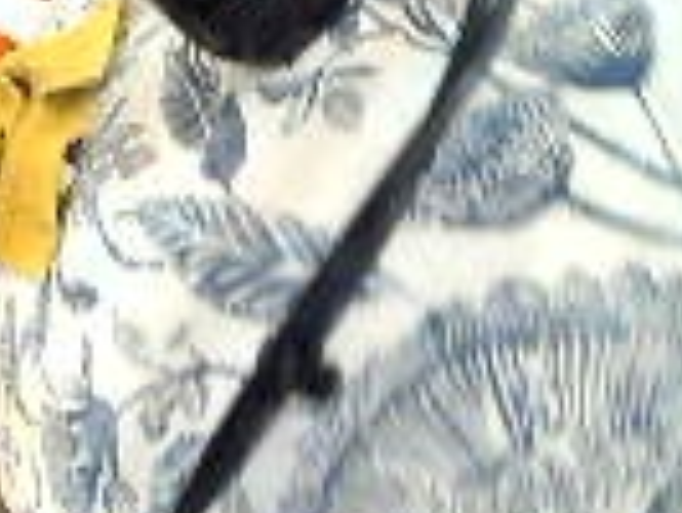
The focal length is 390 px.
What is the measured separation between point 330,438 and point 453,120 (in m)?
0.08

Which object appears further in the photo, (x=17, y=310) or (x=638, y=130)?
(x=17, y=310)

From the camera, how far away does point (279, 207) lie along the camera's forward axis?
0.374 feet

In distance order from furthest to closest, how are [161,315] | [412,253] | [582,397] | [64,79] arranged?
[64,79], [161,315], [412,253], [582,397]

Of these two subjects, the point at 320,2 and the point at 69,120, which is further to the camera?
the point at 69,120

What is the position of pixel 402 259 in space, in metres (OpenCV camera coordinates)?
(0.014, 0.001, 0.090)

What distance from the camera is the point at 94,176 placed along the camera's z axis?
179 mm

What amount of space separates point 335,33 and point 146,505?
18.1 cm

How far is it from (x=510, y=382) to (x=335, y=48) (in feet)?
0.36

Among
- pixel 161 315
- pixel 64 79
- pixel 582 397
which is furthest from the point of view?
pixel 64 79

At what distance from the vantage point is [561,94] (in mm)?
79

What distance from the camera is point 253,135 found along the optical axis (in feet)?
0.42

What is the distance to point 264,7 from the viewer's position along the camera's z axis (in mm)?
109

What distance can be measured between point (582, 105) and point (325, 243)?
7.1 centimetres

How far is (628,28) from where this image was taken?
2.84 inches

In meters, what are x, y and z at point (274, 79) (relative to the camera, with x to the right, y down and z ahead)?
(-0.023, -0.063, 0.129)

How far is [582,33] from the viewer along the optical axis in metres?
0.08

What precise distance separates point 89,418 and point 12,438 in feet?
0.41

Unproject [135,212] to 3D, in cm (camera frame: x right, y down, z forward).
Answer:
(-8.7, -2.0, 15.2)

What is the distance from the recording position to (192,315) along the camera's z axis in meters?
0.12

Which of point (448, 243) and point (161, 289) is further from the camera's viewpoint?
point (161, 289)

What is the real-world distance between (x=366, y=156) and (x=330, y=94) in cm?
2.7

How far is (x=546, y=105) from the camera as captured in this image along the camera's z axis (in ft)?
0.27
